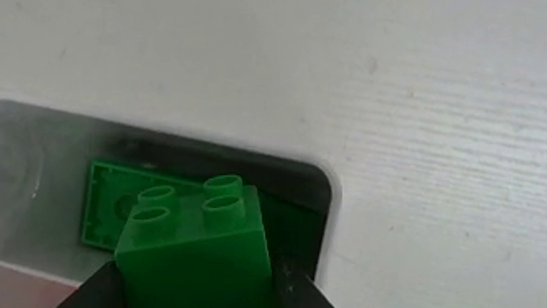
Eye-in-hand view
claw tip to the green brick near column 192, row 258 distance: 2.0 centimetres
